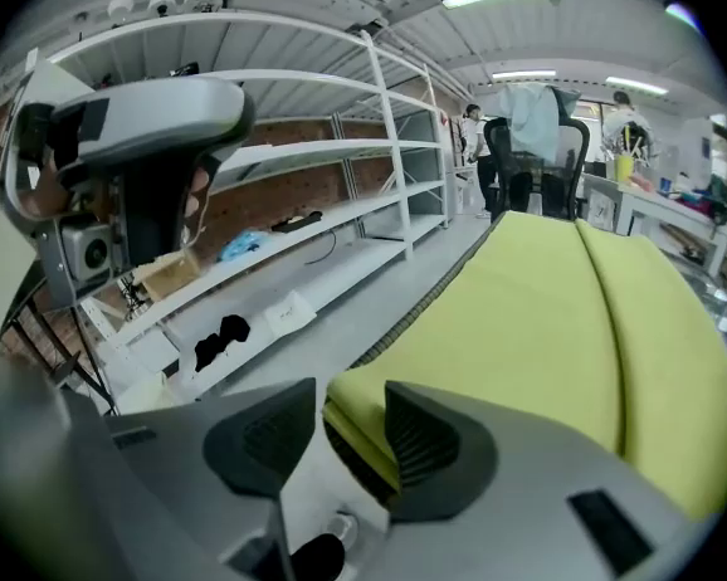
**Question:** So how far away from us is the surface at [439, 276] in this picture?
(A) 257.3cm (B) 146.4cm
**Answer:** (B) 146.4cm

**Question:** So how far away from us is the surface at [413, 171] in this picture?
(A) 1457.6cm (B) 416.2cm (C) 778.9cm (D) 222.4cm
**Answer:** (D) 222.4cm

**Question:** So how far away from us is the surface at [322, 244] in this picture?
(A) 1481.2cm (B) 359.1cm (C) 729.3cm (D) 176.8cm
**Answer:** (D) 176.8cm

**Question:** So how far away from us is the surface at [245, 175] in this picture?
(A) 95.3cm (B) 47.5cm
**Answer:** (A) 95.3cm

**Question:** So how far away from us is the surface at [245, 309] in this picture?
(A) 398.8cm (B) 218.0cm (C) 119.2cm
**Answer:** (C) 119.2cm

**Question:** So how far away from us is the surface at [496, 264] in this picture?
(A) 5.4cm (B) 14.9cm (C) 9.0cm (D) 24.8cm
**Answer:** (D) 24.8cm

